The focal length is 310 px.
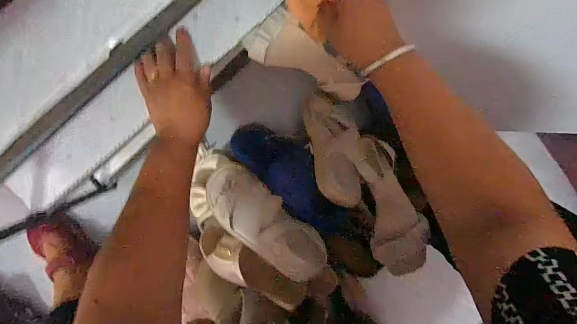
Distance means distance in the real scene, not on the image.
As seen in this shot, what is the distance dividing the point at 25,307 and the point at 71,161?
56.8 cm

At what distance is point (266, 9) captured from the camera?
16.63 inches

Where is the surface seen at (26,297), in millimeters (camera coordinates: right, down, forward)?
(-633, 328, 718)

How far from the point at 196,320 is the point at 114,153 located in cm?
38.2

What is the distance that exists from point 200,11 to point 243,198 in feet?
0.972

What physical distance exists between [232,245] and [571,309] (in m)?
0.456

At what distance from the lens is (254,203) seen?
1.790ft

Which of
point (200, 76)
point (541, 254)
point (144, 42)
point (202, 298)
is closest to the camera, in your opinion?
point (541, 254)

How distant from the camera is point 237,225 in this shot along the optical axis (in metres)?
0.535

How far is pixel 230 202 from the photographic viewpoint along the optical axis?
530mm

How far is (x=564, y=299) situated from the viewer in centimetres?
19.3

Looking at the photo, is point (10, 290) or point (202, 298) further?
point (10, 290)

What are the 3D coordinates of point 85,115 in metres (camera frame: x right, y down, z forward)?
(-0.276, -0.063, 0.410)

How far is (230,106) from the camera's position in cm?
63.0

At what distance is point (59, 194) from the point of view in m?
0.430

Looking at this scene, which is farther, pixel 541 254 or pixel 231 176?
pixel 231 176

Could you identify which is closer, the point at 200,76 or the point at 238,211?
the point at 200,76

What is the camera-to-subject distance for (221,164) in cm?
63.9

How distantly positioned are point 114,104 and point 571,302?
494 mm

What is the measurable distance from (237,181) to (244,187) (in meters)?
0.016

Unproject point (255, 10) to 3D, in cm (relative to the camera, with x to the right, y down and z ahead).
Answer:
(-4.5, -20.4, 41.8)

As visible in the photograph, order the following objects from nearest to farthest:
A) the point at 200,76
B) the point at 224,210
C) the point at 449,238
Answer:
1. the point at 449,238
2. the point at 200,76
3. the point at 224,210

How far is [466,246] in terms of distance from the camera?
30.8 cm
